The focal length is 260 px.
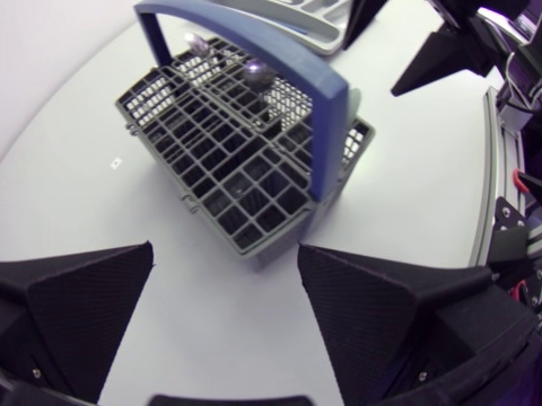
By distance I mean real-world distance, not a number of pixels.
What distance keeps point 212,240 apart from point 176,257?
0.048 m

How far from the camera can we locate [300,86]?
0.099m

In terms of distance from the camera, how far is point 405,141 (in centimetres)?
32.9

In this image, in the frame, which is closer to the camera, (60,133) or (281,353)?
(281,353)

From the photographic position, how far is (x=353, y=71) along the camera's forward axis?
384 millimetres

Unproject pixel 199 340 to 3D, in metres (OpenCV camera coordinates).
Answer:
(-0.072, 0.152, 0.243)

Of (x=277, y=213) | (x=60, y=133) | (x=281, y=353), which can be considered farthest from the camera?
(x=60, y=133)

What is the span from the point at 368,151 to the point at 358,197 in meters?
0.071

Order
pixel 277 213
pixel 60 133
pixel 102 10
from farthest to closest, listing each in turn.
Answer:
1. pixel 102 10
2. pixel 60 133
3. pixel 277 213

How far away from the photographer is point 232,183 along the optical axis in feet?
0.586

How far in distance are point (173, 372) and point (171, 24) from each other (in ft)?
2.301

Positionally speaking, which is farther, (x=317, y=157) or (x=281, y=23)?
(x=281, y=23)

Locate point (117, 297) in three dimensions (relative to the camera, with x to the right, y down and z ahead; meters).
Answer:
(-0.048, 0.032, 0.068)

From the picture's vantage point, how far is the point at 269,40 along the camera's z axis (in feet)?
0.322

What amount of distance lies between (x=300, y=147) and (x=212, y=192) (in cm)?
7.3

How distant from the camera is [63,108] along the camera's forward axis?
1.296ft

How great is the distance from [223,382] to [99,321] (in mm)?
232

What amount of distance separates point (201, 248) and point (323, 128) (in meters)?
0.219

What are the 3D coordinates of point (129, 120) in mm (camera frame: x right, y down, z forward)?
(-133, -78, 206)

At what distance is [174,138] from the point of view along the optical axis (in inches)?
7.66

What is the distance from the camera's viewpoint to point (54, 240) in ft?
0.935

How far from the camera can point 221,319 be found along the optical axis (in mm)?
253

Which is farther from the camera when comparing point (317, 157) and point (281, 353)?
point (281, 353)
